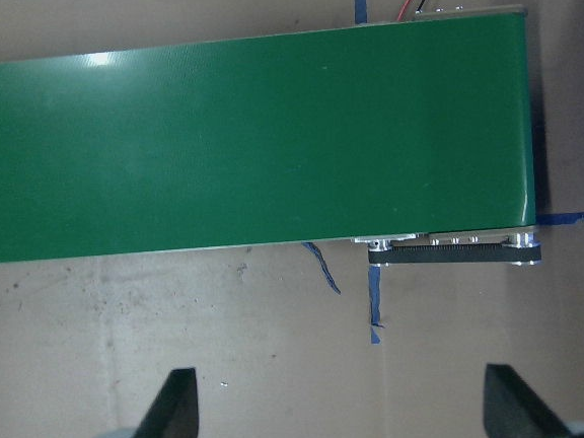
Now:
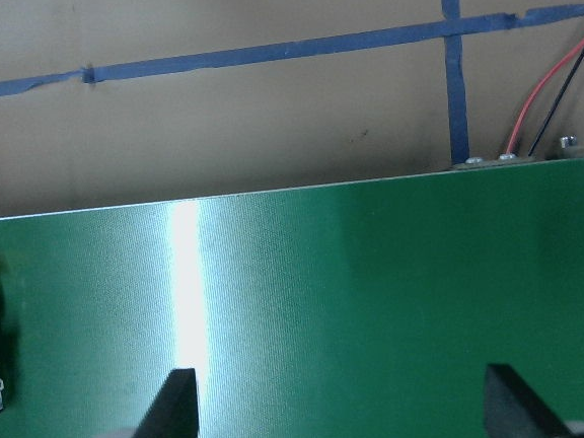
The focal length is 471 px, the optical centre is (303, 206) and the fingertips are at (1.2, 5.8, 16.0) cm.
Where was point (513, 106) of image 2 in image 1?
[397, 4]
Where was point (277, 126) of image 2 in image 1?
[235, 13]
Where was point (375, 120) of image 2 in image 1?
[304, 12]
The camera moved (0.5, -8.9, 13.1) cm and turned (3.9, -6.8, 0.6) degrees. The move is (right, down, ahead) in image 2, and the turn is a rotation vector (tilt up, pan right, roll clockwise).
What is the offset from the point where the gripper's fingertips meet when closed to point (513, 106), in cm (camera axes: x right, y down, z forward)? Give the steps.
Same point in image 1: (397, 4)
Lens distortion: small
Corrected for the turn = (397, 4) rotated by (-3.9, 6.8, -0.6) degrees = (451, 34)
Disparity in y = 34 - 106 = -72 px
Pixels from centre = 34 - 206 = -172 px
Depth = (focal length * move down - pixels from centre * move ahead) / disparity = (471 * (-8.9) - (-172) * 13.1) / (-72) = (-4191.9 - (-2253.2)) / (-72) = -1938.7 / (-72) = 26.9 cm
Right of the camera = (x - centre x) * depth / focal length = (513 - 303) * 26.9 / 471 = 12.0 cm
Down from the camera = (y - centre y) * depth / focal length = (106 - 206) * 26.9 / 471 = -5.7 cm
From the fingertips = (right, down, depth) - fingertips = (12.0, -5.7, 26.9) - (1.2, 5.8, 16.0) = (10.8, -11.5, 10.9) cm
Between the fingers? no
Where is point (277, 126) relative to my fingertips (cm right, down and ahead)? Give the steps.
Same point in image 1: (235, 13)
Lens distortion: small
Corrected for the turn = (235, 13) rotated by (-3.9, 6.8, -0.6) degrees = (291, 52)
Disparity in y = 52 - 126 = -74 px
Pixels from centre = 52 - 206 = -154 px
Depth = (focal length * move down - pixels from centre * move ahead) / disparity = (471 * (-8.9) - (-154) * 13.1) / (-74) = (-4191.9 - (-2017.4)) / (-74) = -2174.5 / (-74) = 29.4 cm
Right of the camera = (x - centre x) * depth / focal length = (277 - 303) * 29.4 / 471 = -1.6 cm
Down from the camera = (y - centre y) * depth / focal length = (126 - 206) * 29.4 / 471 = -5.0 cm
From the fingertips = (right, down, depth) - fingertips = (-1.6, -5.0, 29.4) - (1.2, 5.8, 16.0) = (-2.8, -10.8, 13.4) cm
Between the fingers? no
